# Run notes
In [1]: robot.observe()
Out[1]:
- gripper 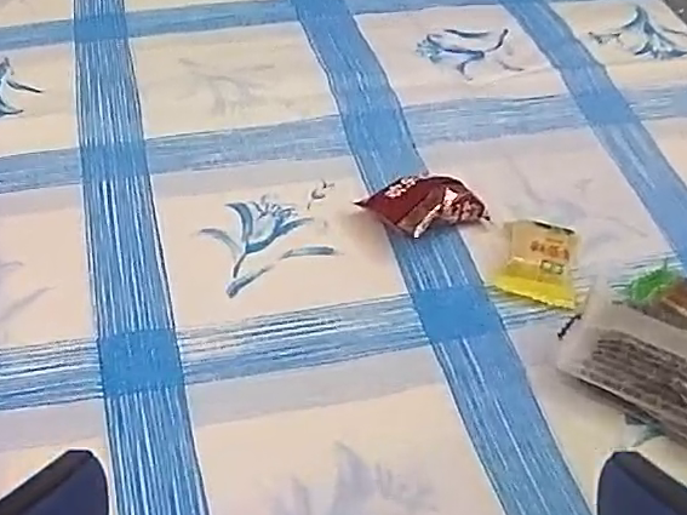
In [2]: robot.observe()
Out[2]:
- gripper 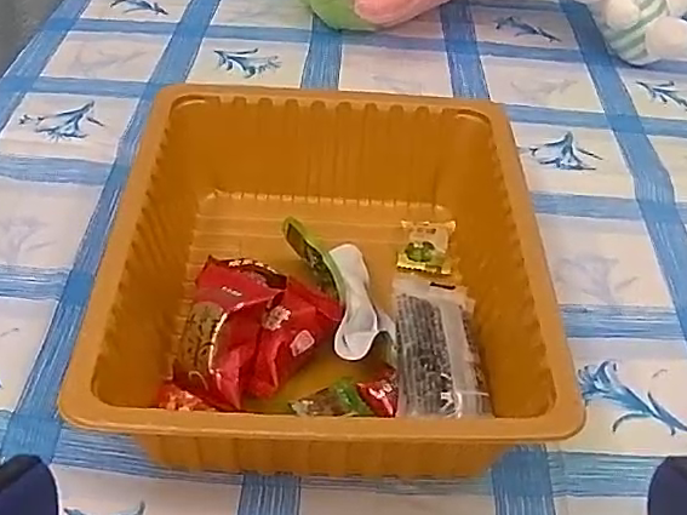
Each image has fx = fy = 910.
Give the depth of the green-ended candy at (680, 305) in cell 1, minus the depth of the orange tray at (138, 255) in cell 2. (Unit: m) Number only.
-0.123
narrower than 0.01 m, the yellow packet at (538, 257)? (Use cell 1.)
no
